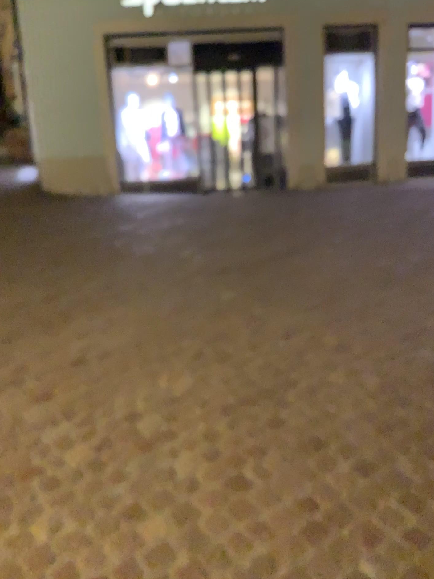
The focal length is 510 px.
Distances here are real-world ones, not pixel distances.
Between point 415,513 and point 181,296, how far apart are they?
2229mm

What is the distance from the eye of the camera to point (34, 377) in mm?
2621

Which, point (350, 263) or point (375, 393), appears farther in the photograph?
point (350, 263)

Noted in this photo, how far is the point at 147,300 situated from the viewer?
11.7 feet

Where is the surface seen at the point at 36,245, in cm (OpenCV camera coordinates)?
(-177, -43, 495)

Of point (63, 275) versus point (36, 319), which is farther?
point (63, 275)

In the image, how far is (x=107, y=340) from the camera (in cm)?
301

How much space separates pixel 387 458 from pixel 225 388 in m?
0.82

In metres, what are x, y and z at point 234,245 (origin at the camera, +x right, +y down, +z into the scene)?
(0.17, -0.42, 4.85)

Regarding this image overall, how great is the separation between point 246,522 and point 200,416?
636 mm

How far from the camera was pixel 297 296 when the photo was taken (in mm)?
3630

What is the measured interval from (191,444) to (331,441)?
1.91ft

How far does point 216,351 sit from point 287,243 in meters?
2.29

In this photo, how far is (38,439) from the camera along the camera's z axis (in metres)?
2.13

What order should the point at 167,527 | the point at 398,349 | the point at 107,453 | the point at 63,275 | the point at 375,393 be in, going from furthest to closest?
the point at 63,275 → the point at 398,349 → the point at 375,393 → the point at 107,453 → the point at 167,527

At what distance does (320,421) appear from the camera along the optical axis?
2.25 metres

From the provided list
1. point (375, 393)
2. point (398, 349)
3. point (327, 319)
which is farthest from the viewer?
point (327, 319)

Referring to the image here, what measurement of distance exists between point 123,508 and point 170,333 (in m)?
1.41

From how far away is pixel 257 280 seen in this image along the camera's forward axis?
12.9ft

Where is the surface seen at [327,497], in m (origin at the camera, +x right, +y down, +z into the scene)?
(0.39, 0.74, 1.82)

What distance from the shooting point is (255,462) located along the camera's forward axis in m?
1.99

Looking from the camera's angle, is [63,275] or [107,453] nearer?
[107,453]

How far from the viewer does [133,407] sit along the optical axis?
2.36 m
